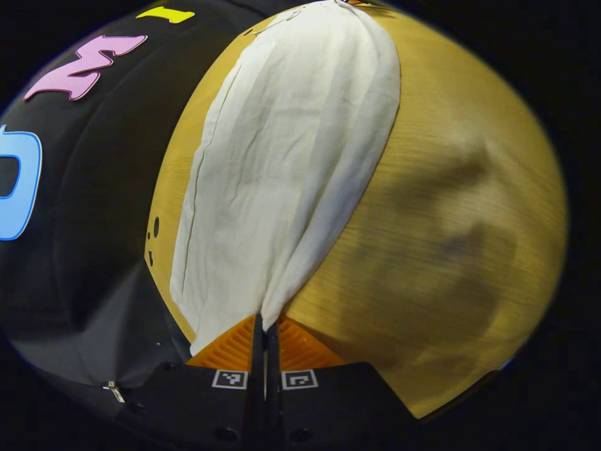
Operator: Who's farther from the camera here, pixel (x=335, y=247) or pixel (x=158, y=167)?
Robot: pixel (x=158, y=167)
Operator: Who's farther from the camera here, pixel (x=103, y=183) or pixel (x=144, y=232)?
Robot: pixel (x=144, y=232)
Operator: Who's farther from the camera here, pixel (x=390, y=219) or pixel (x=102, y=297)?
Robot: pixel (x=102, y=297)
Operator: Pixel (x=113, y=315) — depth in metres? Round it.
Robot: ~0.32 meters
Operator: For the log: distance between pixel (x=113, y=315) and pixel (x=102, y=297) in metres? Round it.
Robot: ~0.07 meters
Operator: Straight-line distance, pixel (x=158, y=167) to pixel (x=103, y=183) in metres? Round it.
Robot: ~0.18 meters
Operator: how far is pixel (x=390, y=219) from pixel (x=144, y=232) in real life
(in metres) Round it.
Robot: ~0.63 meters
